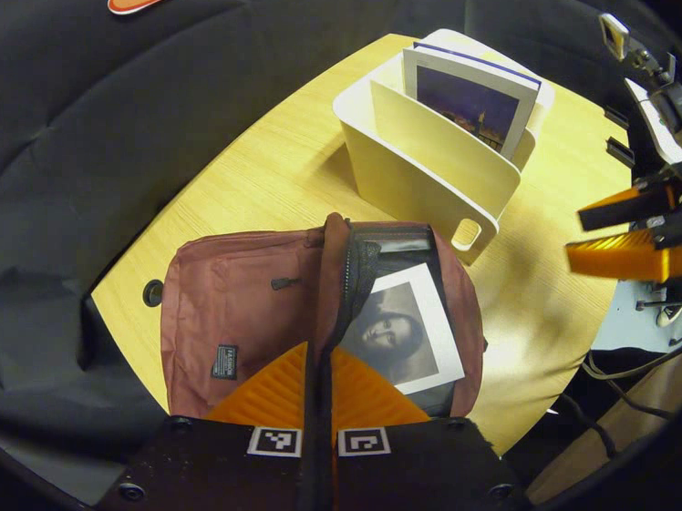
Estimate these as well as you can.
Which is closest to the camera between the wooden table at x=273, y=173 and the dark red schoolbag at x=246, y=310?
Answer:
The dark red schoolbag.
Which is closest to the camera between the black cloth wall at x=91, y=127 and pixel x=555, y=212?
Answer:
The black cloth wall at x=91, y=127.
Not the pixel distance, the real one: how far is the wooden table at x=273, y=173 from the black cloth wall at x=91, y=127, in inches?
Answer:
Around 13.1 in.
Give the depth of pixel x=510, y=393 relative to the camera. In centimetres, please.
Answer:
Around 31.8 cm.
